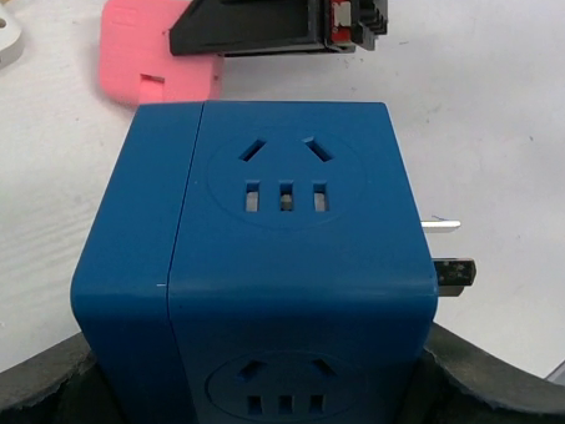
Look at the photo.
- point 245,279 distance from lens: 7.9 centimetres.
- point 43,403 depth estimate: 7.0 centimetres.
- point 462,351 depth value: 9.0 centimetres.
